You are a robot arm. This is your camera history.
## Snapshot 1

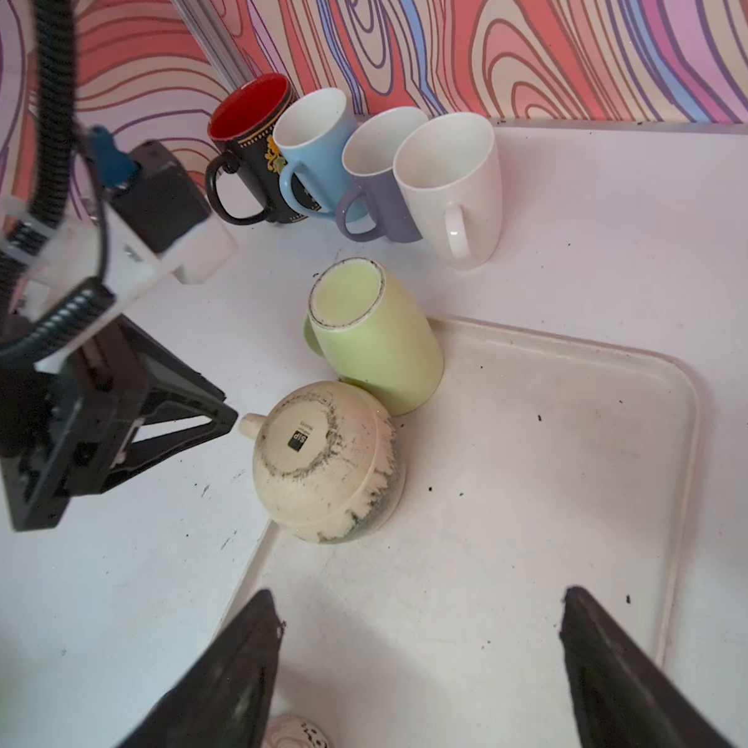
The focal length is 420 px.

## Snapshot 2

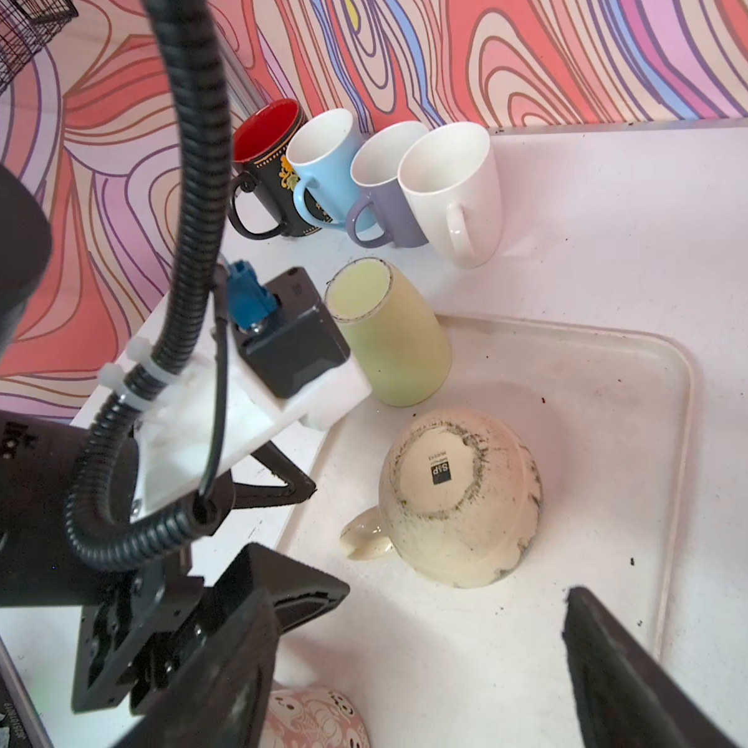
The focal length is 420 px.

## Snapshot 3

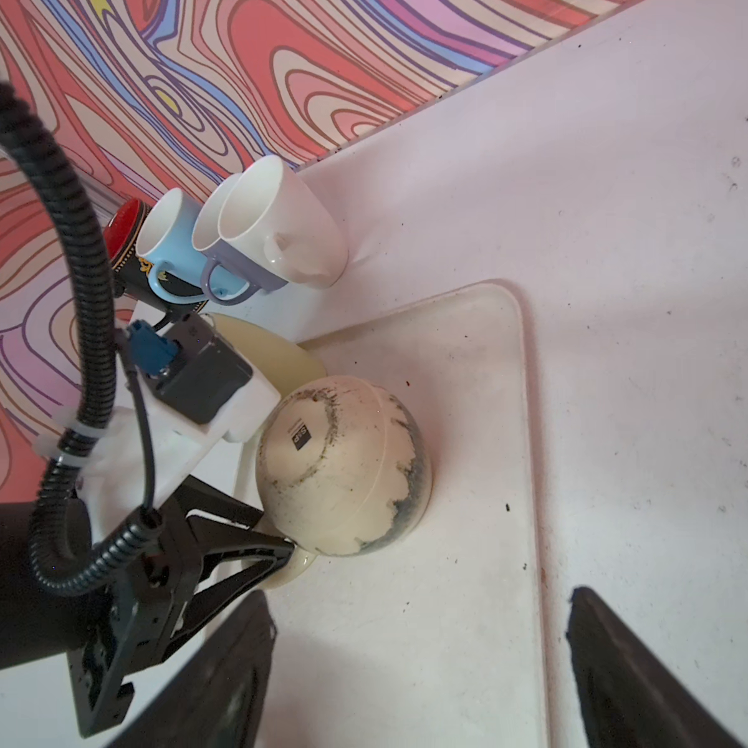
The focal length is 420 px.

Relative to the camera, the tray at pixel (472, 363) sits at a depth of 298 mm.
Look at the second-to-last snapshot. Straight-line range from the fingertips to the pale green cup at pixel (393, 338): 226 mm.
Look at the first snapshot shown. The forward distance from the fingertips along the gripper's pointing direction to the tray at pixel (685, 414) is 171 mm.
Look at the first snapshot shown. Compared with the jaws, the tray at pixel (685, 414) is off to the right.
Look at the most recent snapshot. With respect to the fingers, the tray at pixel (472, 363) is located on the right.
